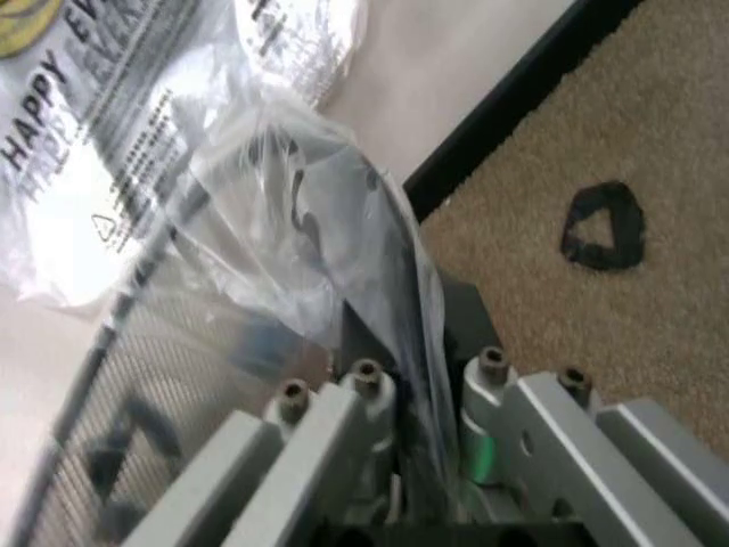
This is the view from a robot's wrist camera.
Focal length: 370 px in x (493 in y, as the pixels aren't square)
- Say whether the spot at pixel (429, 180) sits closer to the lens than the spot at pixel (387, 220) does. Return JSON.
- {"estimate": false}
- Depth to the spot at pixel (612, 237), please. (in inches) Return JSON.
- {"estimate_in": 12.4}
- How big is the depth gap between the spot at pixel (676, 79) and the spot at pixel (235, 48) (inches)? Return JSON.
- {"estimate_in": 2.4}
